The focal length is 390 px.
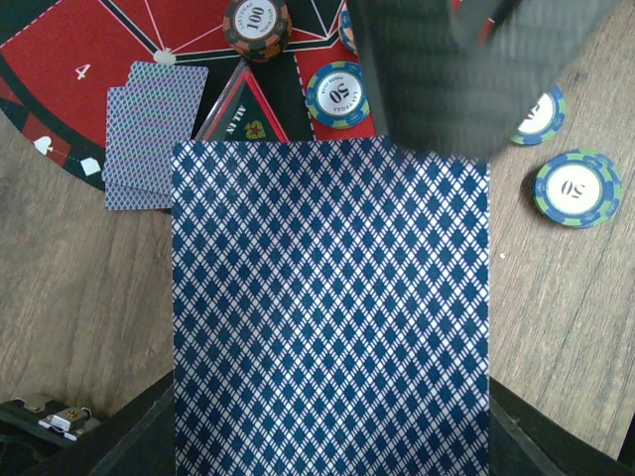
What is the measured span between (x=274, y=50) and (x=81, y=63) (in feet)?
0.47

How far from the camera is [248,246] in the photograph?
7.3cm

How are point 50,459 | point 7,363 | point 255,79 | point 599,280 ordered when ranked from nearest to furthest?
1. point 50,459
2. point 599,280
3. point 255,79
4. point 7,363

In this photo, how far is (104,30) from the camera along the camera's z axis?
10.59 inches

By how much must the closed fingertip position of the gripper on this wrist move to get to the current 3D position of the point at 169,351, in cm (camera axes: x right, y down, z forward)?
(-9.9, 3.6, 15.5)

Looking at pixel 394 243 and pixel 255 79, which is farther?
pixel 255 79

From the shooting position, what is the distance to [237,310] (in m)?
0.07

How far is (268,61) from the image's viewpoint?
0.25m

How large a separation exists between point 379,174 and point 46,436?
0.26 metres

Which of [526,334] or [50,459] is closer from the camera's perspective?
[50,459]

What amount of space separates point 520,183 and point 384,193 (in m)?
0.18

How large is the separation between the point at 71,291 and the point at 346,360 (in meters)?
0.26

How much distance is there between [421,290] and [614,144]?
0.708 ft

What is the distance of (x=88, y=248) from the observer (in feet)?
0.86

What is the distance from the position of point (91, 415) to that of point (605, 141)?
354 millimetres

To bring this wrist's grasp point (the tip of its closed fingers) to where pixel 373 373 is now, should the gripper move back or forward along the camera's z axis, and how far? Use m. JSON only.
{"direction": "back", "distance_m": 0.024}

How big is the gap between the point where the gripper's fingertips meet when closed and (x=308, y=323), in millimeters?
30

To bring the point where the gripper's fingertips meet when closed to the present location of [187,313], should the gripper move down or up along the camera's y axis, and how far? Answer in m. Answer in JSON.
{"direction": "up", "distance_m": 0.021}

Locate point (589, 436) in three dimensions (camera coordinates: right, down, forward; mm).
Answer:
(146, 106, 209)

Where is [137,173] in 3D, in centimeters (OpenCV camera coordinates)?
(-12.1, -4.5, 25.4)

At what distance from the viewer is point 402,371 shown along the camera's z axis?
0.07m

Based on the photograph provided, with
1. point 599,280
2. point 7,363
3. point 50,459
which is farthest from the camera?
point 7,363

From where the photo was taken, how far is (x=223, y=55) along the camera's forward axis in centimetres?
25.3

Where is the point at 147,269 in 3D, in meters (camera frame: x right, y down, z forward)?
(-0.115, 0.018, 0.255)

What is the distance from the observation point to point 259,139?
0.24 m

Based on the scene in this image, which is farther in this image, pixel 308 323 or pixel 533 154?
pixel 533 154

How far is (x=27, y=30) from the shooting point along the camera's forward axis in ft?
0.92
